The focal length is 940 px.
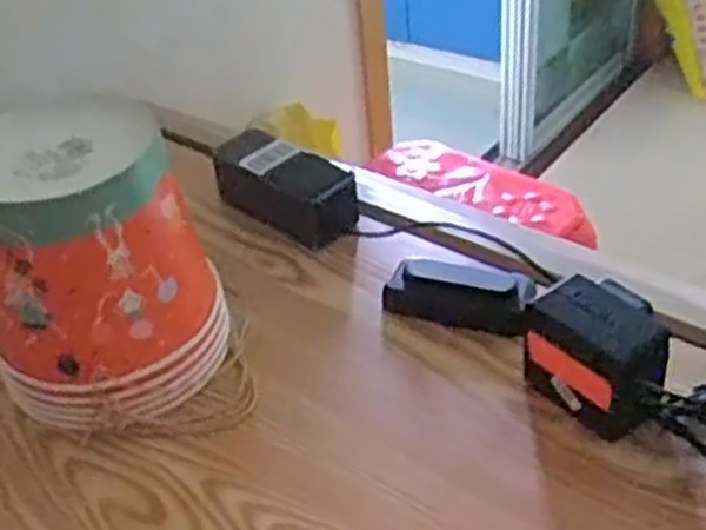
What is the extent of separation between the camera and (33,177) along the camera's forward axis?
0.560 metres

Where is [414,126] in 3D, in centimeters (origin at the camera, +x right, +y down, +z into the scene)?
(16.4, -36.7, 250.8)

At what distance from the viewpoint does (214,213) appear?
0.800m

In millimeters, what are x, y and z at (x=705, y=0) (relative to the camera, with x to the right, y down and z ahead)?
(784, -587, 2133)

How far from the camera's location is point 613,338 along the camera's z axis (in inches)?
21.86

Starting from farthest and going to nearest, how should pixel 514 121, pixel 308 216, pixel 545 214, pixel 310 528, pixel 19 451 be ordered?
pixel 514 121, pixel 545 214, pixel 308 216, pixel 19 451, pixel 310 528

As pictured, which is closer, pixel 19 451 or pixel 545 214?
pixel 19 451

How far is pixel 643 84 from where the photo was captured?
231.7 cm

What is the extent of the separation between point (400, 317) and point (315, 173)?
0.159 meters

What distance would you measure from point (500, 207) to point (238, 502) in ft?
1.986

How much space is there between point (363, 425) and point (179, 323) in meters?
0.135

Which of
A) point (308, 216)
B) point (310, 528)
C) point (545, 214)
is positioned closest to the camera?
point (310, 528)

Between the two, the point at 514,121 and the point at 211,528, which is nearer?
the point at 211,528

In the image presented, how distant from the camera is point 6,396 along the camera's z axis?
644 millimetres

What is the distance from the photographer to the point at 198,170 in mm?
883

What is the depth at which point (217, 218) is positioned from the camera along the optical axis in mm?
793

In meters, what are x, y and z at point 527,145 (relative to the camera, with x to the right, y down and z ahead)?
(0.411, -0.281, 2.231)

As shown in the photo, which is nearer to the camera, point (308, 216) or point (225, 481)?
point (225, 481)

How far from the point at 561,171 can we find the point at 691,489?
1.903 meters

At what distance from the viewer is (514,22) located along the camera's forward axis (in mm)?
2086

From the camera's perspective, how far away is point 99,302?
1.843 ft

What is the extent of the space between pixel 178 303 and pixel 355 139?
0.919 metres

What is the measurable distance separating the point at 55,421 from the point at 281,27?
2.938 ft
